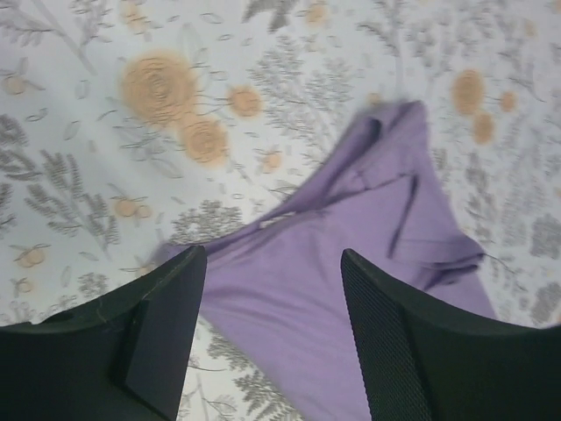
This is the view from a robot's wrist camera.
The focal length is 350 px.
To push the floral cloth at [162, 120] off the nearer of the photo's left and right edges, which side of it do I poke, right or left?
right
Would the floral cloth at [162, 120] mostly fit inside a crop of the image's right half?
no
